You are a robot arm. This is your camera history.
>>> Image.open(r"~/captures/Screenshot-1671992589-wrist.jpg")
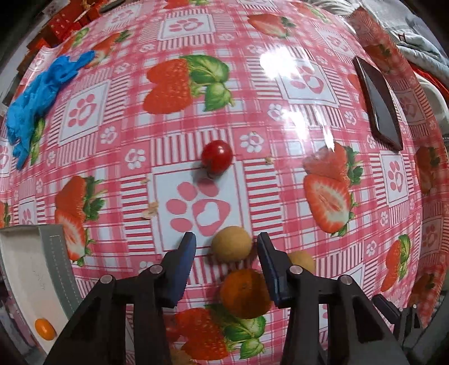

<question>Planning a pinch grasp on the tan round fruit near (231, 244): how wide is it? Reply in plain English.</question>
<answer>Around 26 mm, I'd say.</answer>
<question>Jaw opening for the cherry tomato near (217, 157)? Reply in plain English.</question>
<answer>I'd put it at 23 mm.</answer>
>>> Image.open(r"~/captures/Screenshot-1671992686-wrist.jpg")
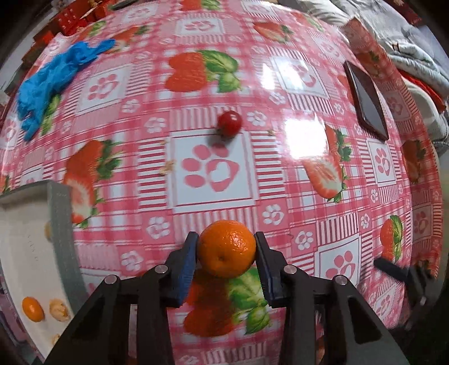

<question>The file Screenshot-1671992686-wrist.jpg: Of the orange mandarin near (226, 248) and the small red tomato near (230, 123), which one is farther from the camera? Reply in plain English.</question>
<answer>The small red tomato, I'd say.</answer>
